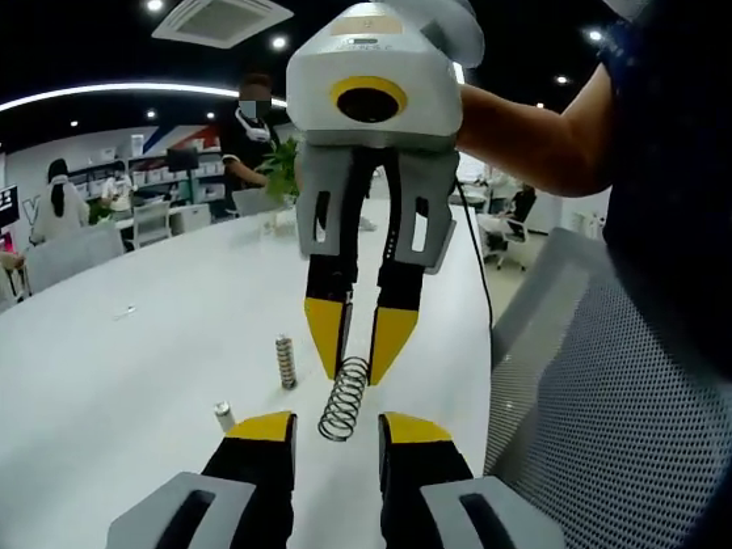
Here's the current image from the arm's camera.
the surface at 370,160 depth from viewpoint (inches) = 5.6
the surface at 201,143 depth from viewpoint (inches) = 153.8
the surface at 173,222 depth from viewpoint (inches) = 97.7
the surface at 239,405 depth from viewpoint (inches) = 8.7
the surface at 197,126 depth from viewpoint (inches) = 149.0
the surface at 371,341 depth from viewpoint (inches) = 5.3
